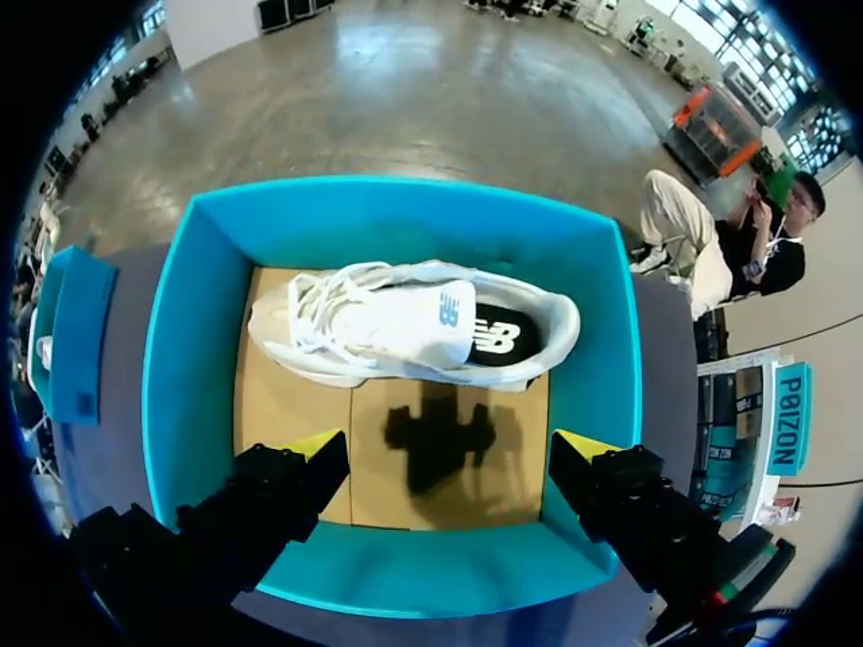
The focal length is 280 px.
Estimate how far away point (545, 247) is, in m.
0.234
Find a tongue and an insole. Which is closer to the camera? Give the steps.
Tongue: at (421, 324), depth ≈ 19.4 cm
Insole: at (507, 340), depth ≈ 25.6 cm
Comparison: 19.4 < 25.6
Closer to the camera: tongue
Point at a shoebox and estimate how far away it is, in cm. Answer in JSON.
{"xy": [451, 538], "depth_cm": 23.1}
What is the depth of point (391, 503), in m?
0.248
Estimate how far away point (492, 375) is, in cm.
20.5
